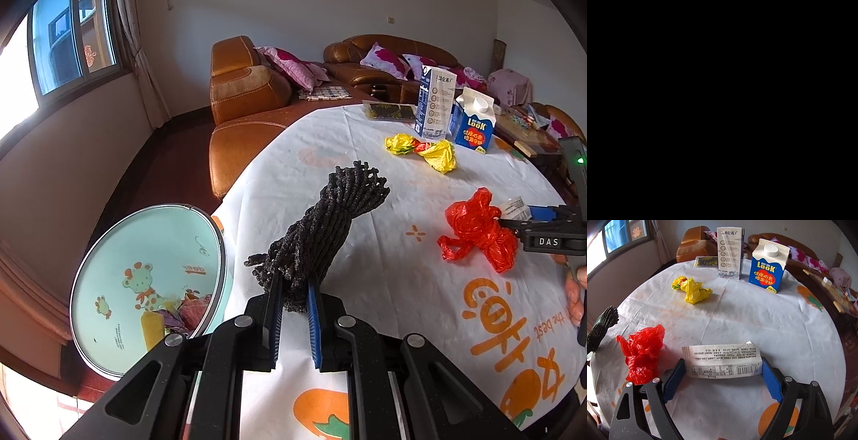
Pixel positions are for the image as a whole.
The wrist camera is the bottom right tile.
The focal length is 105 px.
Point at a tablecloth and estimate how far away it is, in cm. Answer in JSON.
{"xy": [739, 321], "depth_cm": 15.3}
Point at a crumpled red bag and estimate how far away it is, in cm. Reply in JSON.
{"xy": [641, 353], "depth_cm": 8.4}
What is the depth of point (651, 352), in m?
0.093
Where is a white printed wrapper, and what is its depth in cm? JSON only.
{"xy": [721, 353], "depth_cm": 10.5}
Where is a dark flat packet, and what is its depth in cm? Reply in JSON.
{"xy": [705, 261], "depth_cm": 26.4}
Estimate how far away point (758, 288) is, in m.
0.207
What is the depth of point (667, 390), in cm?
6.2
